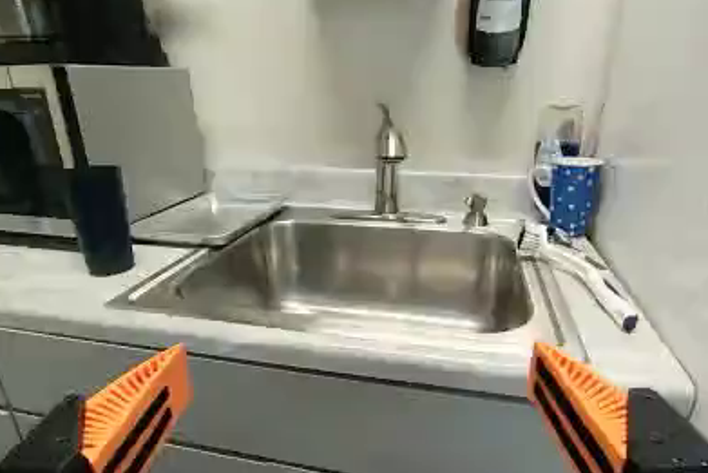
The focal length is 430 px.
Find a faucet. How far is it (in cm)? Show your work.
Position in the image: (388, 178)
Endpoints: (388, 218), (392, 120)
Apparent span = sqrt((392 - 388)**2 + (218 - 120)**2) = 98 px
Physical span ~ 21.1 cm
Depth = focal length * physical span / apparent span = 430 * 21.1 / 98 = 92.6 cm
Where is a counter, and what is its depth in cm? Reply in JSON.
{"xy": [31, 285], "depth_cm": 68.0}
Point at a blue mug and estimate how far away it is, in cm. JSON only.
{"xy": [576, 196], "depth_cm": 80.0}
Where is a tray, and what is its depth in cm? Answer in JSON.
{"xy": [205, 220], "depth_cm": 91.3}
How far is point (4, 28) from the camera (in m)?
0.82
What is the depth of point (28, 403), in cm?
67.6
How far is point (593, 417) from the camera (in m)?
0.13
